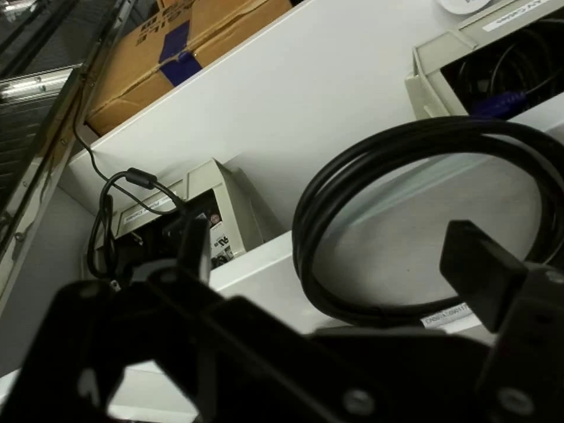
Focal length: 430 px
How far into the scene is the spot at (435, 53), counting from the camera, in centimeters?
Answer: The spot at (435, 53) sits about 47.6 centimeters away.
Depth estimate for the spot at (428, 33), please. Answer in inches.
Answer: Depth: 20.6 inches.
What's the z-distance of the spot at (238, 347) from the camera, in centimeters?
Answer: Approximately 8.2 centimeters.
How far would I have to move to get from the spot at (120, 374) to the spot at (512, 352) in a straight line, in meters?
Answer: Somewhere around 0.089 meters.
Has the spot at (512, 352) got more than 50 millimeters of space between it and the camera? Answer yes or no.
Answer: Yes
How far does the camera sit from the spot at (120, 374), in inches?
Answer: Its depth is about 4.3 inches.
